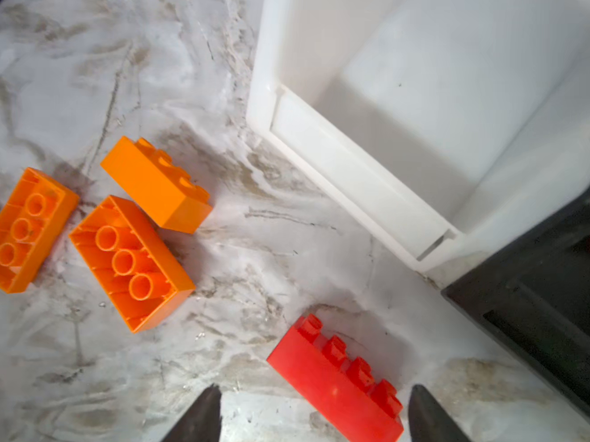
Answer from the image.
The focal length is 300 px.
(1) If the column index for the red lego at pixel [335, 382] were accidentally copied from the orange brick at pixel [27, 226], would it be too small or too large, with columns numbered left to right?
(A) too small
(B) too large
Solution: (A) too small
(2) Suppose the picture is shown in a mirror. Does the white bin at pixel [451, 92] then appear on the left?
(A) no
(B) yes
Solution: (B) yes
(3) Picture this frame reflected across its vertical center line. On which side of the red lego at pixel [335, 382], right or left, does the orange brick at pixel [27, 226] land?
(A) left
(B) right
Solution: (B) right
